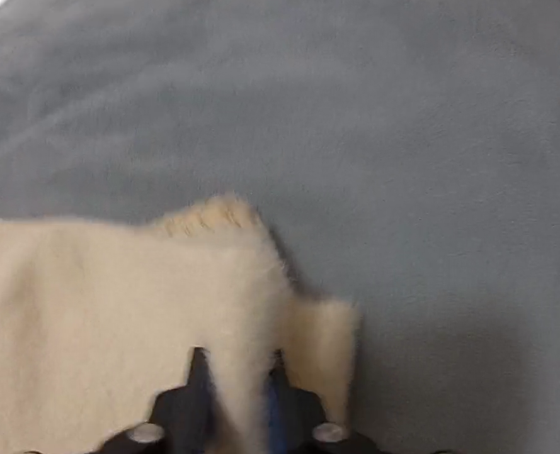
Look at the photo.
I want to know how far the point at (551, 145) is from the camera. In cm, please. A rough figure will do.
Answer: 17 centimetres
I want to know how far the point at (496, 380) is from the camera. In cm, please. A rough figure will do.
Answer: 13 centimetres
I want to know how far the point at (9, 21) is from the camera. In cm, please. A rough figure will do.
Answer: 49 centimetres
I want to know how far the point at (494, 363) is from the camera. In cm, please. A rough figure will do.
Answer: 13 centimetres
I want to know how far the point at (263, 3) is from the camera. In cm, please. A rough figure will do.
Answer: 28 centimetres
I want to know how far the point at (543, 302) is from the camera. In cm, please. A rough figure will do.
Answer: 14 centimetres
